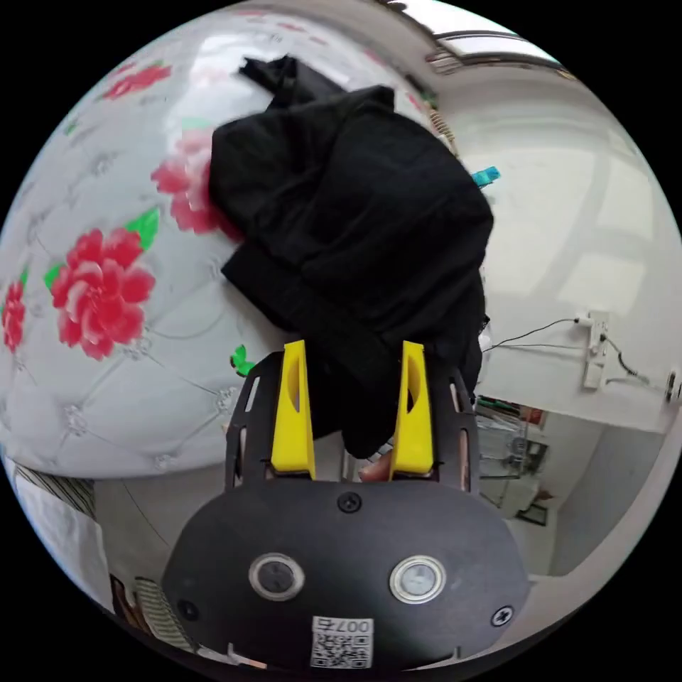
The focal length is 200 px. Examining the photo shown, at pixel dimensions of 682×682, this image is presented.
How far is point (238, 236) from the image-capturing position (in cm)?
18.9
